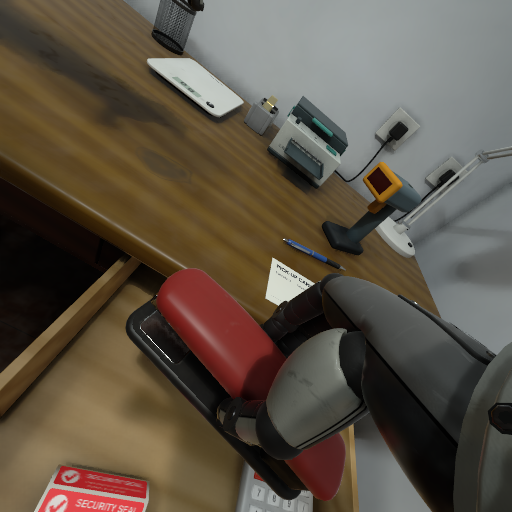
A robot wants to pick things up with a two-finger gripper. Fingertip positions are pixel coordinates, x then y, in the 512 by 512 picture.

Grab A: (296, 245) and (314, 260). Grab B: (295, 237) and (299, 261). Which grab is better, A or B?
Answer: B

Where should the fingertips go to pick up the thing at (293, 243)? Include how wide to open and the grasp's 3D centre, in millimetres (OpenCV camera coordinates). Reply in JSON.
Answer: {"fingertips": [[317, 250], [319, 269]], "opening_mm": 46, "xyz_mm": [107, 6, 424]}

